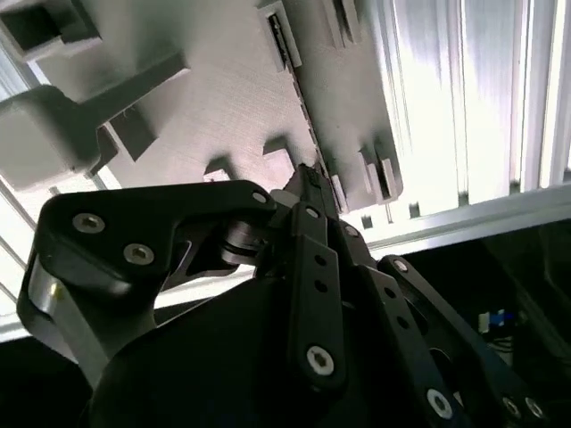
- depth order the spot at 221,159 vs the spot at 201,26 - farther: The spot at 221,159
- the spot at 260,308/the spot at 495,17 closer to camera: The spot at 260,308
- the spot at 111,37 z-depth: 0.218 meters
